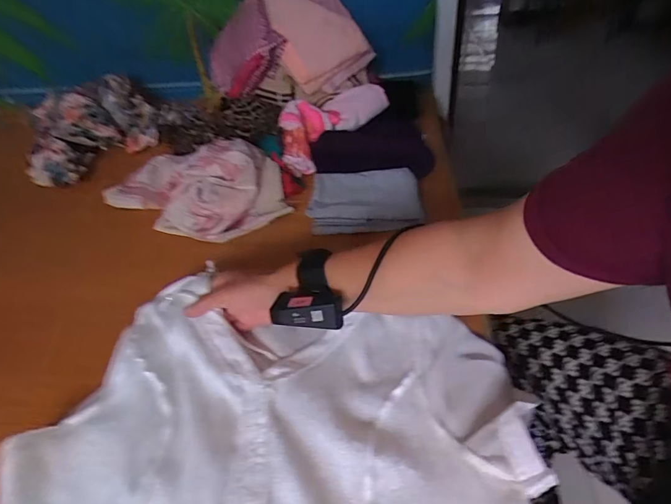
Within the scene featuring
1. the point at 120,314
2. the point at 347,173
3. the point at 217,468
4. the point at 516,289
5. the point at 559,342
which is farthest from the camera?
the point at 347,173

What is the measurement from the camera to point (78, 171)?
84.2cm

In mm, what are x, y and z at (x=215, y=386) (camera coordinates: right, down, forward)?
(-129, 147, 460)

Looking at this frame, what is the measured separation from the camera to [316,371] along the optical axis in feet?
1.565

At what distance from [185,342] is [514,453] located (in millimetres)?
372

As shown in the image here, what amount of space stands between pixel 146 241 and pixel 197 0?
51.9cm

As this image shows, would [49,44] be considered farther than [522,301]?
Yes

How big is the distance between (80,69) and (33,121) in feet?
0.578

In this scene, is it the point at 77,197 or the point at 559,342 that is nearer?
the point at 559,342

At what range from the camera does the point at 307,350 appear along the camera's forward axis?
1.635 feet

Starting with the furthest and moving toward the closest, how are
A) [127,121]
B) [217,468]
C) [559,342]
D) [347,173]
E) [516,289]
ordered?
[127,121]
[347,173]
[559,342]
[217,468]
[516,289]

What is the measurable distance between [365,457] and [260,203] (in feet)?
1.496

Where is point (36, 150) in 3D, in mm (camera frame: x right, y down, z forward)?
(-591, -203, 870)

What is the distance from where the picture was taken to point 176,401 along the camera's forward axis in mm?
467

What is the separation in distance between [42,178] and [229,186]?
0.419 meters

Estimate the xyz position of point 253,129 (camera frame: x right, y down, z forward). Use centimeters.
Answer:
(-14.3, -21.9, 74.8)

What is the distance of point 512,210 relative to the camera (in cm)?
30.2

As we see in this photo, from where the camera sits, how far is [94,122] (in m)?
0.885

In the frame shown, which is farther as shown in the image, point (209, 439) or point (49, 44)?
point (49, 44)

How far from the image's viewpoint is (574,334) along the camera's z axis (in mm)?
512

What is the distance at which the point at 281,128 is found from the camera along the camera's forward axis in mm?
755

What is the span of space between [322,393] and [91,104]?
80.7 cm

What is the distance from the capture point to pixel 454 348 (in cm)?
47.9
